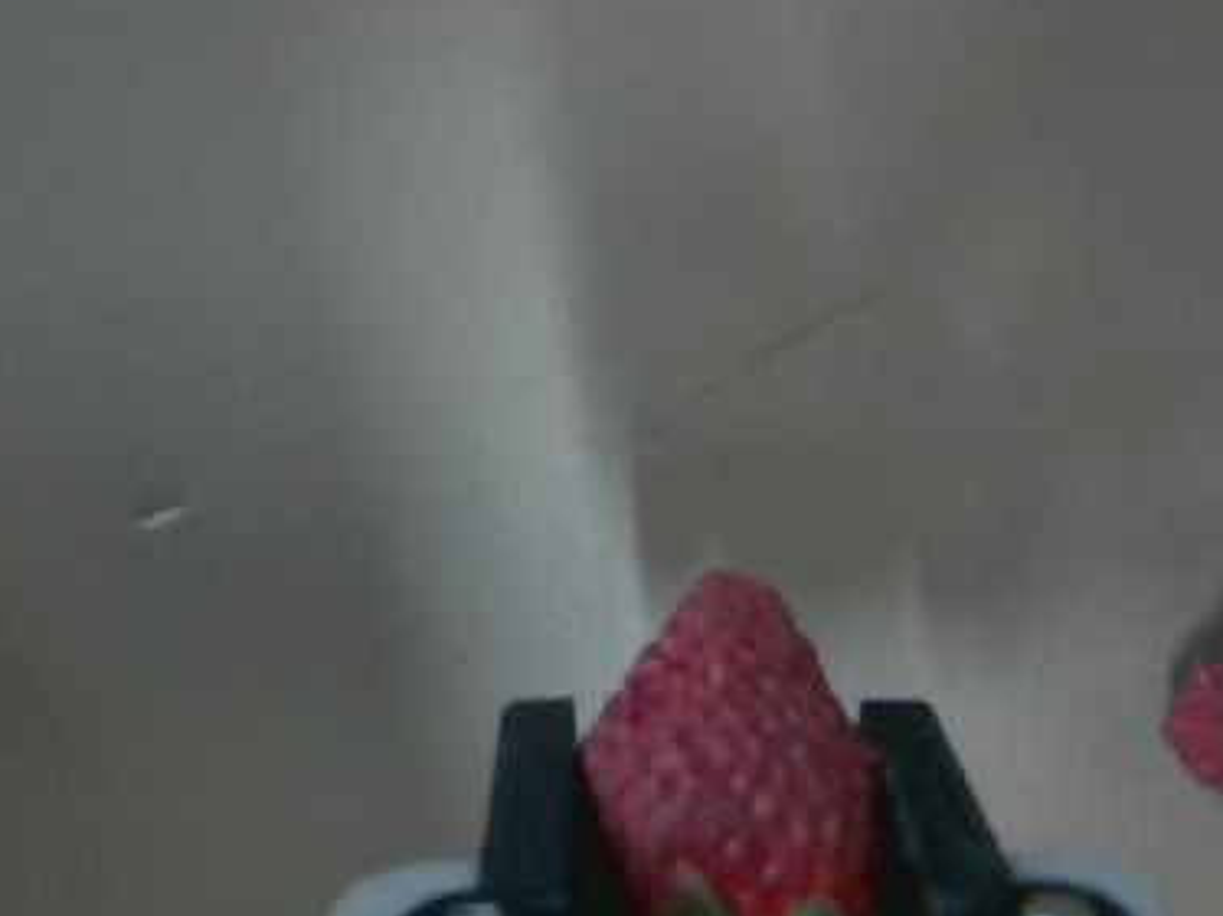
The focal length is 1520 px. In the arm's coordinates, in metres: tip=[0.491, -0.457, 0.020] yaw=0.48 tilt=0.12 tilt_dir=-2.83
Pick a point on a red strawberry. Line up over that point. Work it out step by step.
Red strawberry: pixel (730, 776)
Going straight down, the gripper lands at: (718, 796)
Gap right in the picture ≈ 0.002 m
Gap up in the picture ≈ 0.011 m
Picture right, in the arm's axes = (cos(yaw), sin(yaw)) = (cos(0.48), sin(0.48)) = (0.887, 0.462)
Picture up, in the arm's axes = (-sin(yaw), cos(yaw)) = (-0.462, 0.887)
Move = gap right × picture right + gap up × picture up = 0.002 × (0.887, 0.462) + 0.011 × (-0.462, 0.887) = (-0.003, 0.011) m
Goal = tip + move = (0.491, -0.457) + (-0.003, 0.011) = (0.488, -0.446) m
Length of the move = √((-0.003)² + 0.011²) = 0.011 m
Lined up already (within 0.02 m)? 0.011 < 0.02, so yes
